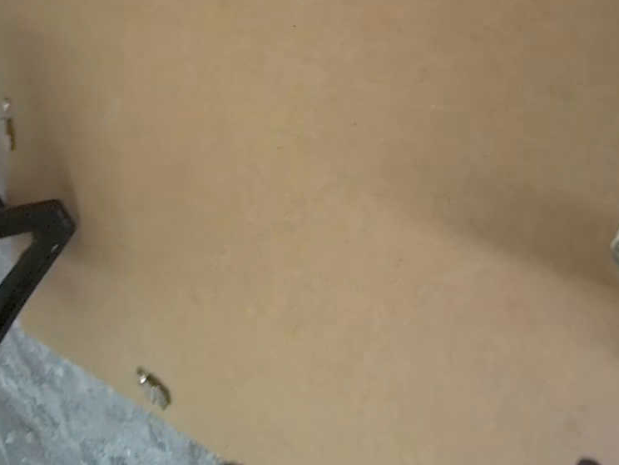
**Between the spot at (290, 327) and the spot at (224, 393), how much farther out is the latter in millimetres? Leave out the unit.**
32

**Find the distance between the spot at (173, 297) and the camera. Use millimetres. Leave out the unit.**
219

**How far away from the viewer does the spot at (390, 410) sit in millimetres? Leave out the unit.**
166

**the spot at (489, 120) further from lens than the spot at (371, 205)**
No.

**Depth reading at the spot at (294, 103) in millimetres? Leave out the unit.**
157

